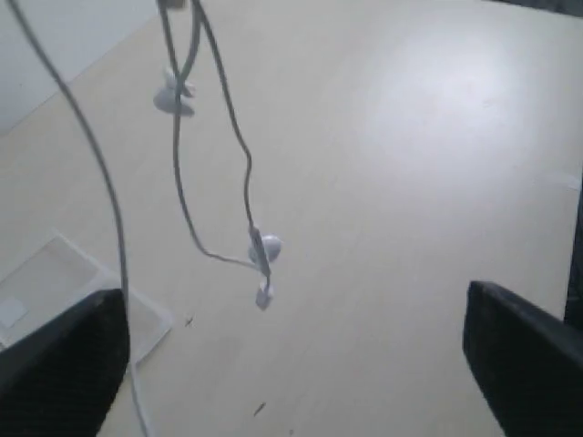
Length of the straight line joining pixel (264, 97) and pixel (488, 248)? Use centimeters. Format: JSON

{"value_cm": 35.9}

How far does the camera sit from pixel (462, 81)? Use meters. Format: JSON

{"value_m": 0.652}

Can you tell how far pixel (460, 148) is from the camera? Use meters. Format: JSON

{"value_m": 0.567}

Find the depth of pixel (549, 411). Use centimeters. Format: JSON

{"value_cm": 8.5}

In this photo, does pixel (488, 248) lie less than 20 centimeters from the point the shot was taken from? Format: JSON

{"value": false}

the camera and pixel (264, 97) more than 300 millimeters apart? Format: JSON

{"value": true}

